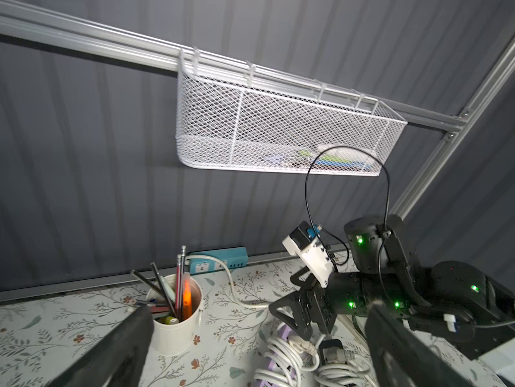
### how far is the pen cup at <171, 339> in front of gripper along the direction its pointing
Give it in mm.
About 168 mm

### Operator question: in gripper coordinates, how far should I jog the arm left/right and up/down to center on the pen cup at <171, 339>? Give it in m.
Left 0.152 m; down 0.297 m

